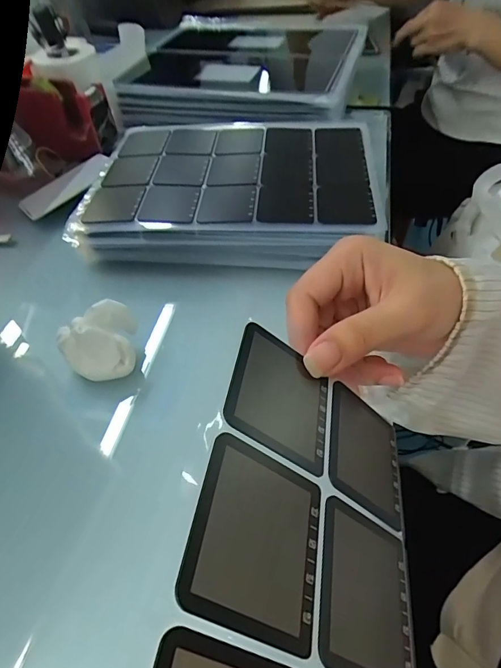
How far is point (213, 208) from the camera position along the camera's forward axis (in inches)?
15.09

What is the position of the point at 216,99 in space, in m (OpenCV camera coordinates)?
(-0.043, -0.298, 0.550)

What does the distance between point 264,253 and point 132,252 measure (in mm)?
125

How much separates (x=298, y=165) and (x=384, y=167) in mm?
173

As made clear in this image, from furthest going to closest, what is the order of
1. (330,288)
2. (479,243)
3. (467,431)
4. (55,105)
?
(479,243), (55,105), (467,431), (330,288)

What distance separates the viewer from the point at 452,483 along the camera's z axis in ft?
1.228

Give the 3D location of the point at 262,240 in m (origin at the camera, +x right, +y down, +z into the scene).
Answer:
(0.010, -0.080, 0.372)

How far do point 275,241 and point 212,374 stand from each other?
6.19 inches

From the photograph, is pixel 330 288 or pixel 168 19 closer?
pixel 330 288

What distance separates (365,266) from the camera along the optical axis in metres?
0.224

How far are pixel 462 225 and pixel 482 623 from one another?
666 mm

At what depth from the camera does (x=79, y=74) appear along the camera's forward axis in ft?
1.963

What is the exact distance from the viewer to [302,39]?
866mm

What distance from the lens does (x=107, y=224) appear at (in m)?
0.390

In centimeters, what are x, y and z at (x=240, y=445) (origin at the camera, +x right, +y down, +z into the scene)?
(-0.4, 4.0, 15.6)

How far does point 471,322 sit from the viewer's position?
0.226 m

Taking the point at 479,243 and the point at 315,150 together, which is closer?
the point at 315,150

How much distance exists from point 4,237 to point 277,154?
297 mm

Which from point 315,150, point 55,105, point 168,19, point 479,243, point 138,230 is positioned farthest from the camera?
point 168,19

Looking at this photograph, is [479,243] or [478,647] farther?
[479,243]

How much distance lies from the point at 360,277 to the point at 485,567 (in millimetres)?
257

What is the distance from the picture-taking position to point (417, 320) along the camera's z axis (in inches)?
8.20

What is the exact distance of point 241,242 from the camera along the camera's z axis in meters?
0.376
